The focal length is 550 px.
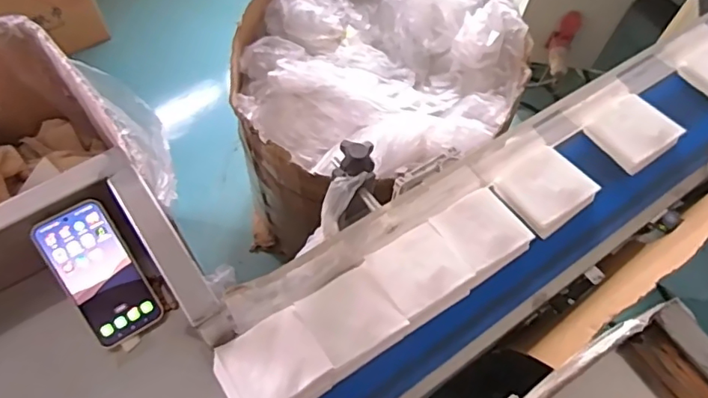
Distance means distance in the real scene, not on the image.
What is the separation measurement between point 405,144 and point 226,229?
873mm

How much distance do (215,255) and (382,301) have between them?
0.974m

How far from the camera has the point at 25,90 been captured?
1.045 meters

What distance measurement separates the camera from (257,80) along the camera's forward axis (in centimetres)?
117.6

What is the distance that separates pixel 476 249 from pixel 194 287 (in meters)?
0.322

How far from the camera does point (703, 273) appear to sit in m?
1.230

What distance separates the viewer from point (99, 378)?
59.3 cm

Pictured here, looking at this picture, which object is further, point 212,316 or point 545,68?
point 545,68

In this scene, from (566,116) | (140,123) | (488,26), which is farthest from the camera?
(488,26)

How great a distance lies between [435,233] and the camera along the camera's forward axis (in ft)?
2.140

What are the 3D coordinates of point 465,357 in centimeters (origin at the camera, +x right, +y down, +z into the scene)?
(12.7, 17.9, 61.8)

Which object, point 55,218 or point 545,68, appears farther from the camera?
point 545,68

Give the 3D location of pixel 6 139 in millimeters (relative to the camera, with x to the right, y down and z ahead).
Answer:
(-699, -120, 1098)

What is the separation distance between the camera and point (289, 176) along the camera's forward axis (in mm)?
1071

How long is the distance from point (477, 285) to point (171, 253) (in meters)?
0.349

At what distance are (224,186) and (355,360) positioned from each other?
46.37 inches

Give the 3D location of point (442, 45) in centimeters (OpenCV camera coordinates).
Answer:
(19.8, -34.3, 121.7)

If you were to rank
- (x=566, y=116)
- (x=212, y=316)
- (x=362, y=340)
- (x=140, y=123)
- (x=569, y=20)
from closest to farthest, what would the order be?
(x=212, y=316)
(x=362, y=340)
(x=566, y=116)
(x=140, y=123)
(x=569, y=20)

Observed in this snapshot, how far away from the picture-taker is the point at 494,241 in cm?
65.0

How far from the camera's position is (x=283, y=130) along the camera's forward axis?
1.147 m

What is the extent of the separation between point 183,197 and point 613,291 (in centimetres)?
137.9

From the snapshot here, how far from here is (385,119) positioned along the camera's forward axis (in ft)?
3.477

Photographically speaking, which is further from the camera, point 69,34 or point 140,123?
point 69,34
